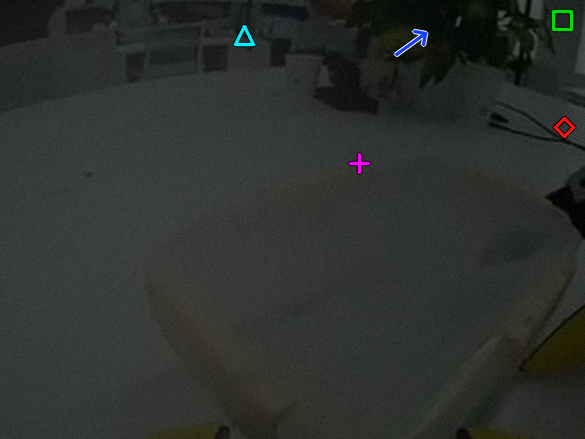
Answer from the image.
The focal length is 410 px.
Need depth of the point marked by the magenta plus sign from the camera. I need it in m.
0.42 metres
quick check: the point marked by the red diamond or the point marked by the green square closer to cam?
The point marked by the red diamond
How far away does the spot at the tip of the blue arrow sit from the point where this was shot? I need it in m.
0.57 metres
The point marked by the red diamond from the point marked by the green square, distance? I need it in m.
5.29 metres
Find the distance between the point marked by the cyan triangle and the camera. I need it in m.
4.01 metres
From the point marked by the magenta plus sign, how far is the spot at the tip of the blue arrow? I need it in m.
0.31 metres
